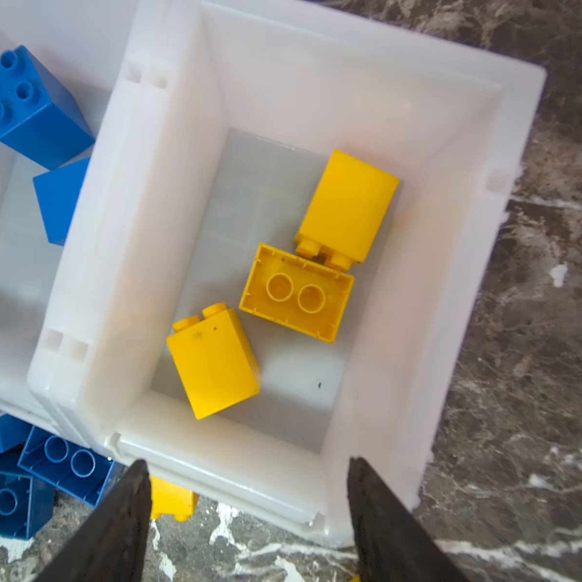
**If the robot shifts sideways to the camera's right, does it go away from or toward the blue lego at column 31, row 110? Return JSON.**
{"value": "away from"}

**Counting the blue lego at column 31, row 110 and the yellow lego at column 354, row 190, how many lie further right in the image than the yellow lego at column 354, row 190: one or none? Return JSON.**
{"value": "none"}

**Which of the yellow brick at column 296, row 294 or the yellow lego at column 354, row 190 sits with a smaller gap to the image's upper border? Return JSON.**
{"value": "the yellow lego"}

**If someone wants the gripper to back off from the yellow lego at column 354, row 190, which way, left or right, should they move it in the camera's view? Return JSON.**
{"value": "left"}

